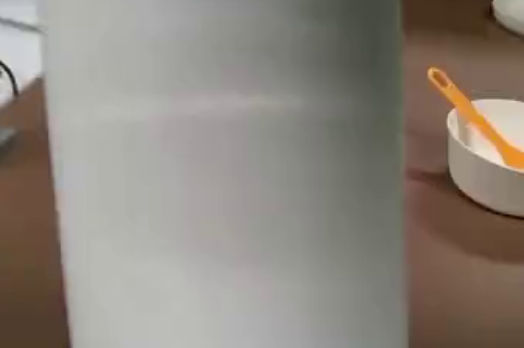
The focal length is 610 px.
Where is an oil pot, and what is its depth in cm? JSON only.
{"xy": [227, 167], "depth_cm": 8.2}
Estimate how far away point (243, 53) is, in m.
0.080
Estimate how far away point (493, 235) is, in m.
0.425
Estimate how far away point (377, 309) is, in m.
0.096
